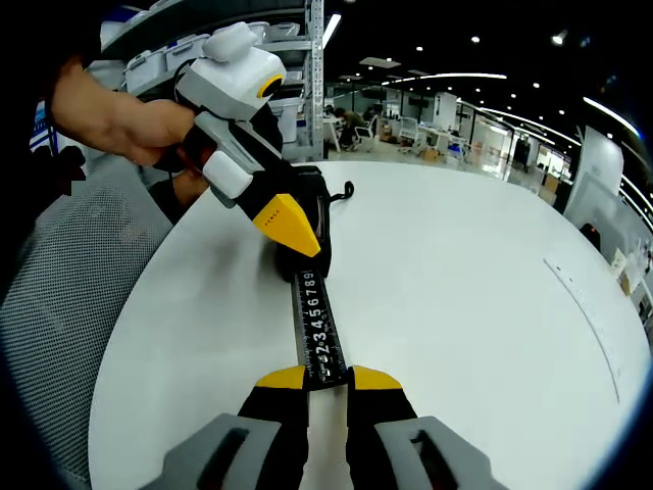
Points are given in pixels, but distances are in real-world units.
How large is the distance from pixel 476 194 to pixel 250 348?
1.719 feet

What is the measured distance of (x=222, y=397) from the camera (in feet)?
0.336

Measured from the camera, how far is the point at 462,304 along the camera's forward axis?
163 mm

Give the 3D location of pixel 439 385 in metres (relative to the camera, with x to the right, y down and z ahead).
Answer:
(0.072, 0.082, 0.111)

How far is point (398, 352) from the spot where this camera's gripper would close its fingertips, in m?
0.043

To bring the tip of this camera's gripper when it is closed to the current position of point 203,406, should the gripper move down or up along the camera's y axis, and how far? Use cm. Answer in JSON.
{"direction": "down", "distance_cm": 3.0}

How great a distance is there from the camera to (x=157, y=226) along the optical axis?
25.7 centimetres

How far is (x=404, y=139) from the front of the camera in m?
3.802

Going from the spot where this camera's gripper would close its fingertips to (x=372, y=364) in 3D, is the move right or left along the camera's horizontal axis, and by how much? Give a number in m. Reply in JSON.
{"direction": "right", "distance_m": 0.024}

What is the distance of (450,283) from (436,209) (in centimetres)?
16.7

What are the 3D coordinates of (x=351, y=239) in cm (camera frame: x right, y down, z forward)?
(2.4, -2.2, 23.3)

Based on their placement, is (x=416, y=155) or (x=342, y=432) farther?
(x=416, y=155)

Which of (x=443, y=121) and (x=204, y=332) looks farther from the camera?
(x=443, y=121)

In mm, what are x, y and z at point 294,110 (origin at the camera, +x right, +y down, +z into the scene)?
(-176, -746, 886)

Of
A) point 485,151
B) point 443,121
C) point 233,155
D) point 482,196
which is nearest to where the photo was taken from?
point 233,155

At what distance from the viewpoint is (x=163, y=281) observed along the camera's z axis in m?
0.186

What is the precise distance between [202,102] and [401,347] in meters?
0.217

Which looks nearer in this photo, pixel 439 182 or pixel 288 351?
pixel 288 351

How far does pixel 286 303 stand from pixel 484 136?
5.820 meters

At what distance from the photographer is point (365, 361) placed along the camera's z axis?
5.04 inches

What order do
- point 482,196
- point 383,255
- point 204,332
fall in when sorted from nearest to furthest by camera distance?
point 204,332
point 383,255
point 482,196

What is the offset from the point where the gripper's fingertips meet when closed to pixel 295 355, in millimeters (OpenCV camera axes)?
(-27, 2, 7)

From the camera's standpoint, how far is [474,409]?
0.303 feet

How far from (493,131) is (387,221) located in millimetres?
5717

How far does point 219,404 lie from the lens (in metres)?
0.098

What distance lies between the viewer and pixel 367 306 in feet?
0.535

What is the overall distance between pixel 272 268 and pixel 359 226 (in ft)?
0.378
